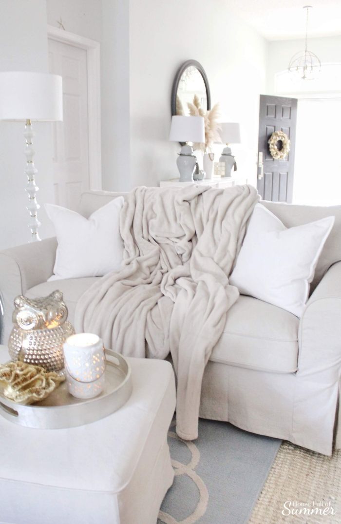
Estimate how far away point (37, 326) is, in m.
1.369
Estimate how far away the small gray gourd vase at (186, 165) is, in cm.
469.1
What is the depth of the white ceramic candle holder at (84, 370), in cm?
130.4
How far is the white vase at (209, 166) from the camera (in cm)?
542.6
